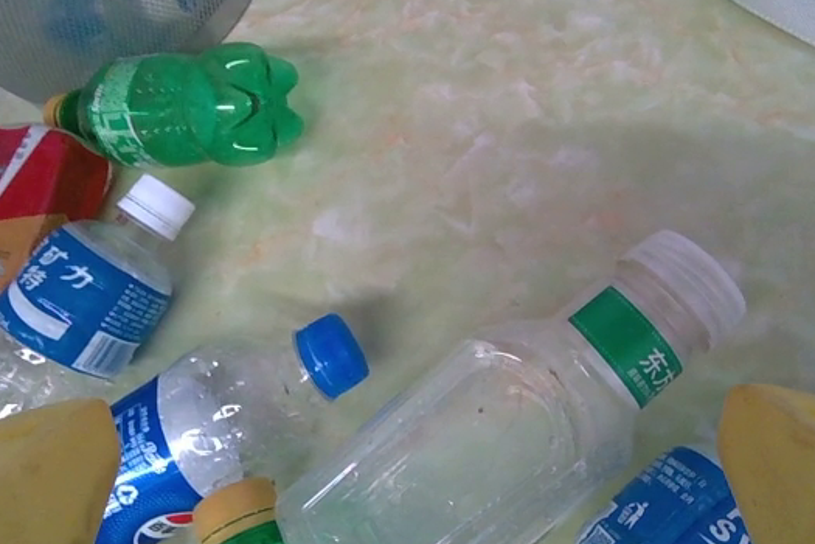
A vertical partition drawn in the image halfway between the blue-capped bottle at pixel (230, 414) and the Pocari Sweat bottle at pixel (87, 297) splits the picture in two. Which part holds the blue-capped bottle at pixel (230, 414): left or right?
Right.
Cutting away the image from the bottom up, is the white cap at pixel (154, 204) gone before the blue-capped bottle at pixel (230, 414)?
No.
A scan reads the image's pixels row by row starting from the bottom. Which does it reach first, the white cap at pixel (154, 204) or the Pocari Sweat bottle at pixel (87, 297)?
The Pocari Sweat bottle.
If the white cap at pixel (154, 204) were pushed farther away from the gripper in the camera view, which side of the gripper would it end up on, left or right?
Left.
